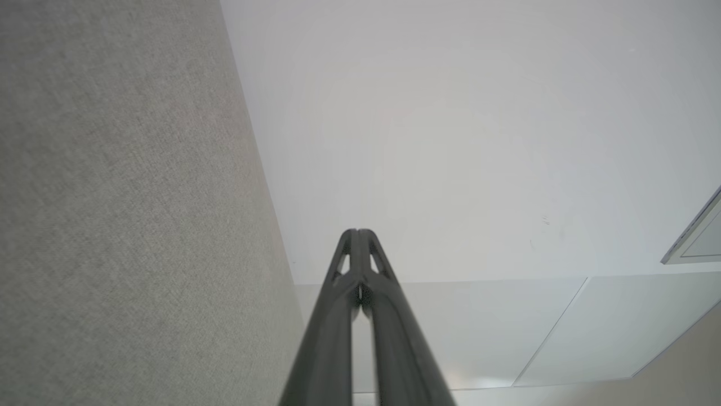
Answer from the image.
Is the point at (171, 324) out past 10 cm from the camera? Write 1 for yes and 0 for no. 1
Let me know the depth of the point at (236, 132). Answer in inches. 11.7 in
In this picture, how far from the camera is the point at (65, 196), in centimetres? 12.4 cm
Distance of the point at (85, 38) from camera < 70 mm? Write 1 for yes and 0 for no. 0
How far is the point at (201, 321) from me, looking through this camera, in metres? 0.214 m
